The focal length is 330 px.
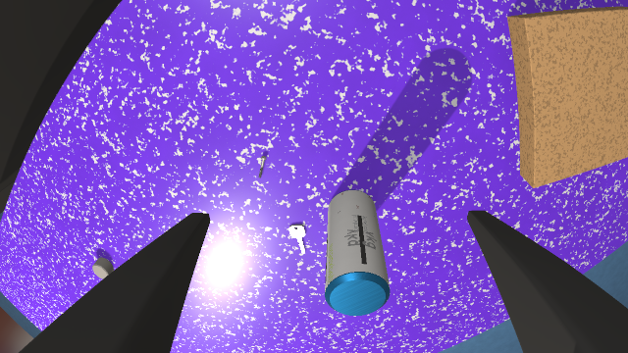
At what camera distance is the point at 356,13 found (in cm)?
26.9

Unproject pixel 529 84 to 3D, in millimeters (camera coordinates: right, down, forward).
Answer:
(207, -88, 258)

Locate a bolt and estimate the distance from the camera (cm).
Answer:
[262, 165], 34.2 cm

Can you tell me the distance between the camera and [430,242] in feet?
1.257

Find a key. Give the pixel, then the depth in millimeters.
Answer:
(298, 234), 383 millimeters

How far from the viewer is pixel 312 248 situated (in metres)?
0.396

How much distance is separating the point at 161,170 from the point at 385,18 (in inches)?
11.57

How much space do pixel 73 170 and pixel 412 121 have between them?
0.437 metres

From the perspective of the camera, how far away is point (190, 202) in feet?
1.230

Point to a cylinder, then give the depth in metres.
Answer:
(102, 268), 0.422 metres

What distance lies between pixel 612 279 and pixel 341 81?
268.6 centimetres

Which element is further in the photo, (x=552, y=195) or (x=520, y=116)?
(x=552, y=195)

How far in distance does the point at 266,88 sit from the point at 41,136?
0.339 metres

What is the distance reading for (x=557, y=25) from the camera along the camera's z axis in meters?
0.221

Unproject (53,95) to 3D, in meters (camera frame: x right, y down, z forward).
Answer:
(-0.666, -0.207, 0.631)

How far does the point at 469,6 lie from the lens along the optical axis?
25.6 centimetres

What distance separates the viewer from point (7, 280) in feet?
1.760

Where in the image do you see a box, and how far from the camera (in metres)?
[570, 90], 0.248 metres

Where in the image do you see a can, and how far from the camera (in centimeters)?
(354, 256), 25.5 centimeters

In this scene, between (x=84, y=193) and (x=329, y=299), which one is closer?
(x=329, y=299)

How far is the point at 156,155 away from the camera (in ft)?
1.142
